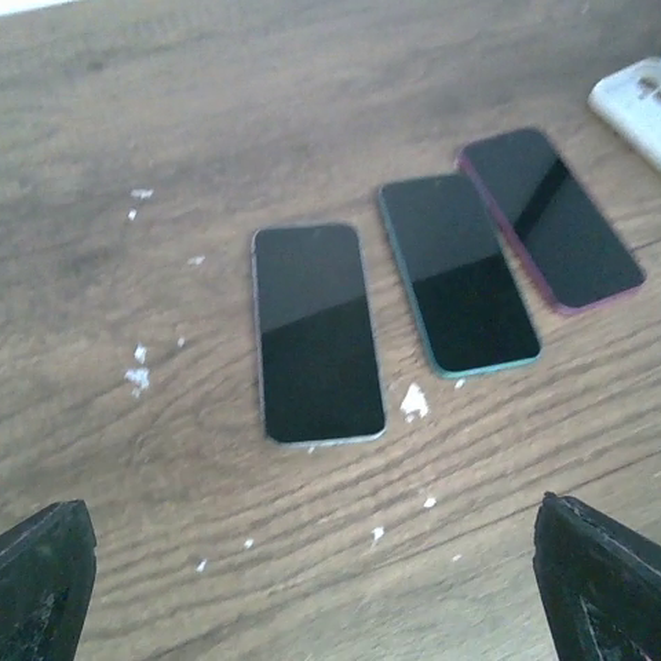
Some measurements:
1. Does the teal-edged phone at <467, 306> stretch wider than 40 millimeters?
yes
2. how far the teal-edged phone at <467, 306> from the magenta-edged phone at <581, 267>
approx 86 millimeters
3. How far is the magenta-edged phone at <581, 267> from where the picture was taken?
The magenta-edged phone at <581, 267> sits about 354 millimeters away.
4. Estimate the camera's range to the teal-edged phone at <467, 306>.
Roughly 339 millimeters from the viewpoint.
